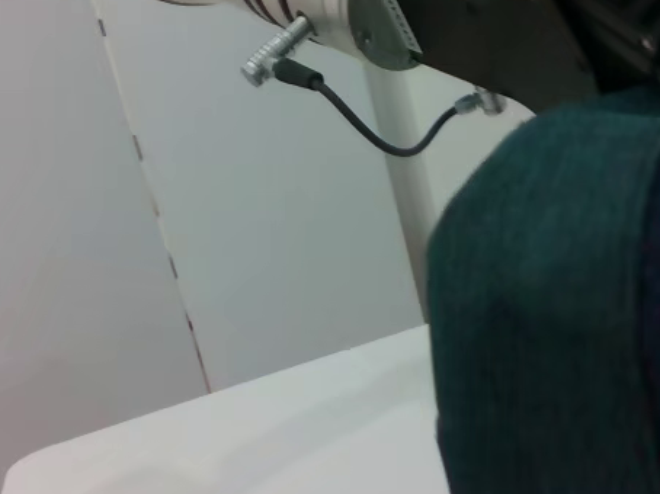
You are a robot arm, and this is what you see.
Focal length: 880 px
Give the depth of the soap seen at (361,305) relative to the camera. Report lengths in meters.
I can't find the soap in this picture.
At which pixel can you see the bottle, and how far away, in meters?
This photo doesn't show any bottle.
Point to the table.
(247,467)
